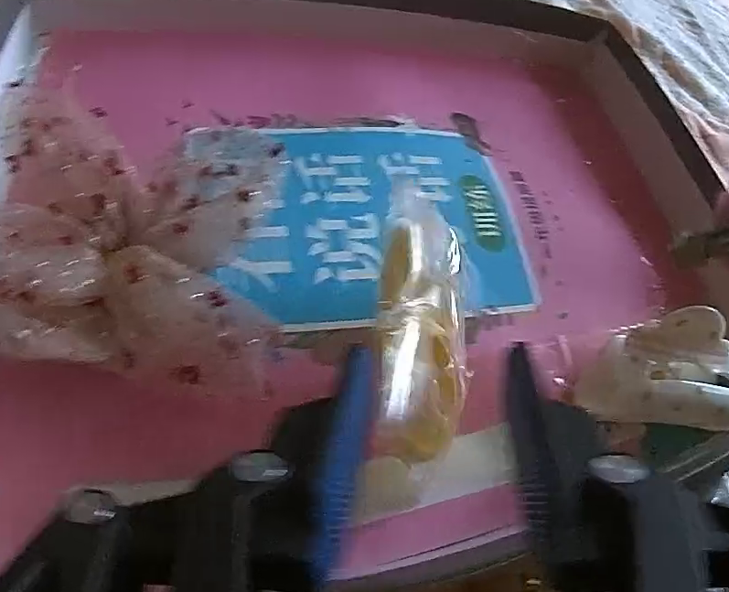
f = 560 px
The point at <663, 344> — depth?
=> Approximately 6.8 inches.
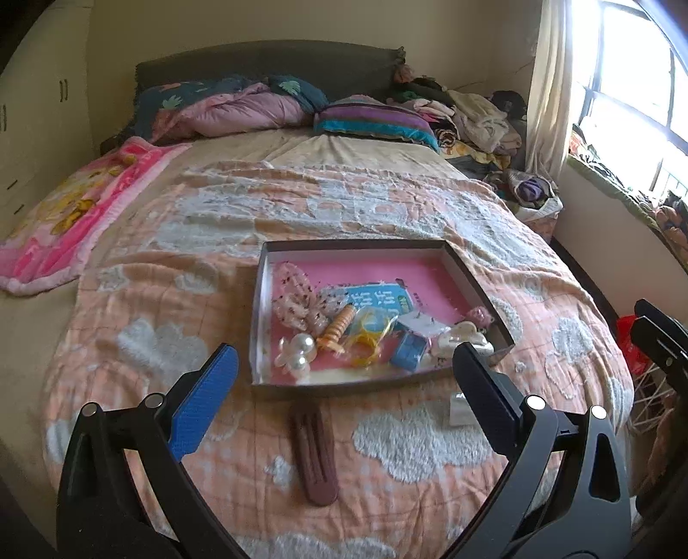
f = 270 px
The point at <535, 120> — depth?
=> Approximately 48.6 inches.
